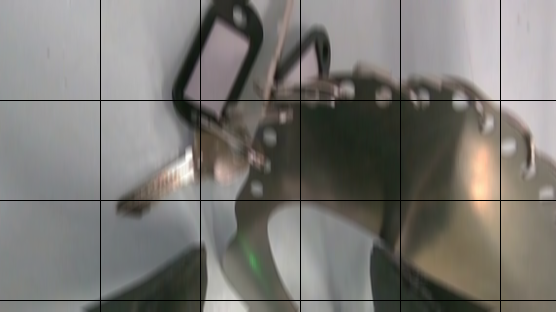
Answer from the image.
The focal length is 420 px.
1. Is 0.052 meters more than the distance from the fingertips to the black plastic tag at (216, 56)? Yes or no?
no
